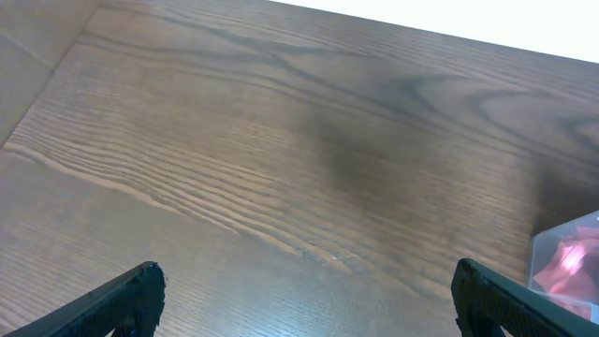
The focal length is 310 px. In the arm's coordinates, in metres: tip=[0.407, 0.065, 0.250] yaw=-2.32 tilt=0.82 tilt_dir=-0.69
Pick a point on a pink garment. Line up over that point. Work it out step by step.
Pink garment: at (564, 279)
Where the gripper would land: (314, 281)
Gap right in the image ~ 0.224 m
Gap up in the image ~ 0.002 m
Image right, in the arm's axes = (cos(yaw), sin(yaw)) = (cos(-2.32), sin(-2.32)) = (-0.681, -0.732)
Image up, in the arm's axes = (-sin(yaw), cos(yaw)) = (0.732, -0.681)
Move = gap right * image right + gap up * image up = 0.224 * (-0.681, -0.732) + 0.002 * (0.732, -0.681) = (-0.151, -0.165) m
Goal = tip + move = (0.407, 0.065) + (-0.151, -0.165) = (0.256, -0.100) m
Distance to move = sqrt((-0.151)**2 + (-0.165)**2) = 0.224 m
Lined up before the move (within 0.02 m)? 0.224 >= 0.02, so no
